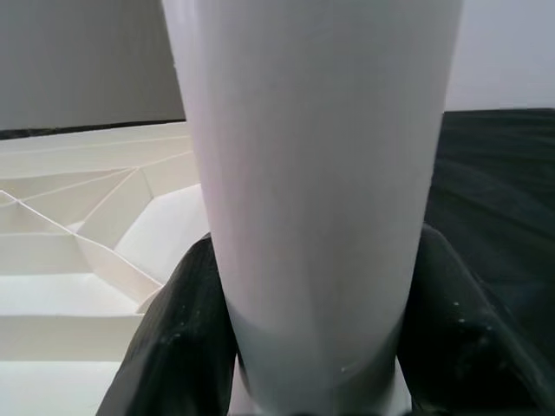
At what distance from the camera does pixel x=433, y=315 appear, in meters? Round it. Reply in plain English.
The camera is separated from pixel x=433, y=315 by 0.06 m.

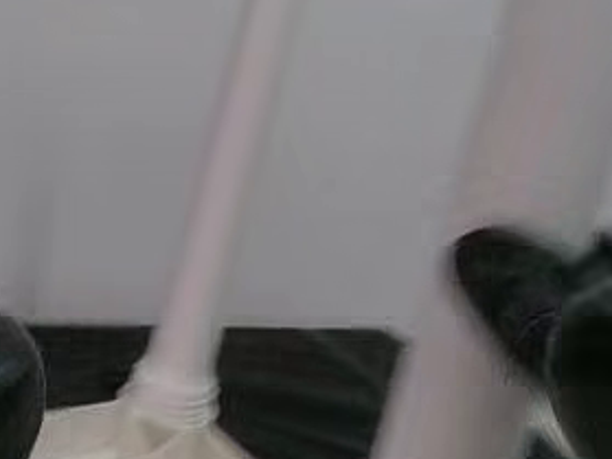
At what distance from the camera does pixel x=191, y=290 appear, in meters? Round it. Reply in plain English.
The camera is separated from pixel x=191, y=290 by 0.45 m.

